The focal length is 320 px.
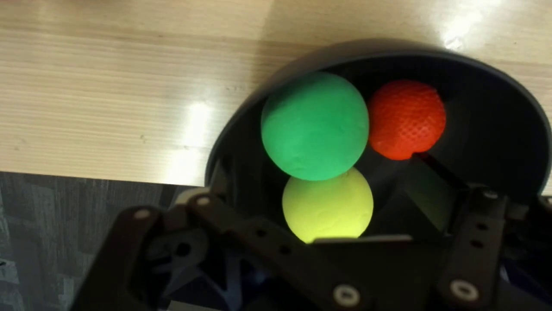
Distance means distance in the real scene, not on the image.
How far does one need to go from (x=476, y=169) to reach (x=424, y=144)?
0.049 m

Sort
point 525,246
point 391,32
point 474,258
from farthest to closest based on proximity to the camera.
point 391,32, point 525,246, point 474,258

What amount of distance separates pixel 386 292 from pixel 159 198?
1.600 meters

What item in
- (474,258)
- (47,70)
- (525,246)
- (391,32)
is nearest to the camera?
(474,258)

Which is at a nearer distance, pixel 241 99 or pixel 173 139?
pixel 241 99

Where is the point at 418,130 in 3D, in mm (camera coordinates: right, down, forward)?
(71, -14, 160)

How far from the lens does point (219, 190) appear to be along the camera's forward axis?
12.1 cm

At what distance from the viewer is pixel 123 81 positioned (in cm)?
20.1

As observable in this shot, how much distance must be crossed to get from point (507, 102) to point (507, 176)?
1.80 inches

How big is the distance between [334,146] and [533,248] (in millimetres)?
80

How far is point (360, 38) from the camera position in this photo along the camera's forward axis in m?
0.177

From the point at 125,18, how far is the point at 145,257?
0.143 metres

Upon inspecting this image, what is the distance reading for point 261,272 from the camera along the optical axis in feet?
0.269

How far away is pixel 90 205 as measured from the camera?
5.252 feet

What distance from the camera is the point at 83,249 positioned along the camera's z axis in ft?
6.051

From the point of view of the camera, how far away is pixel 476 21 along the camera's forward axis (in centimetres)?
16.9

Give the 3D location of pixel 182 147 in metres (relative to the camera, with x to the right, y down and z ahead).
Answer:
(-0.070, -0.007, 0.232)

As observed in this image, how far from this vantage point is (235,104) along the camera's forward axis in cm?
20.7

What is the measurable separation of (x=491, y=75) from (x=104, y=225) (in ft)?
6.279

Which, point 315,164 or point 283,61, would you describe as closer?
point 315,164

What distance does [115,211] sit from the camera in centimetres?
161.8

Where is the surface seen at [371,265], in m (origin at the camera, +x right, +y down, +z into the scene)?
(0.025, 0.029, 0.085)

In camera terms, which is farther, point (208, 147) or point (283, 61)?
point (208, 147)
